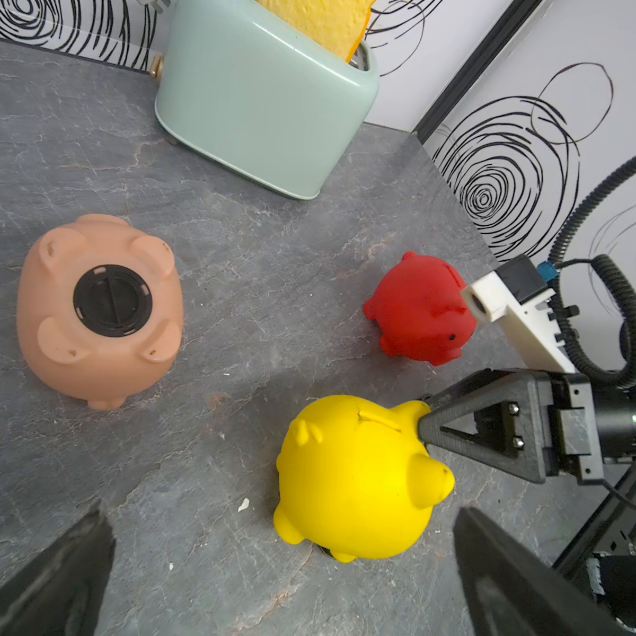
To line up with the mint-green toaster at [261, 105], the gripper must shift left.
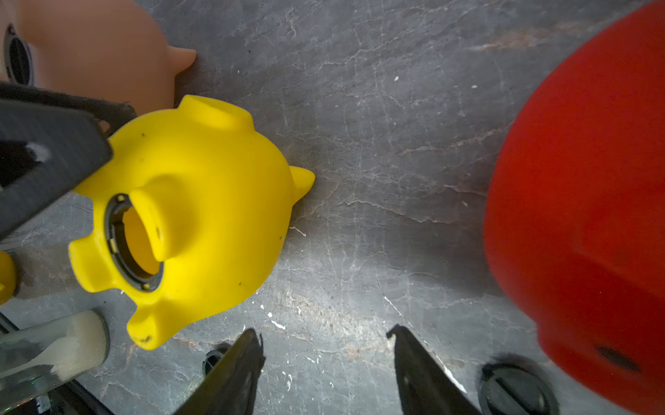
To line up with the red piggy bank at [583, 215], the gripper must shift right.
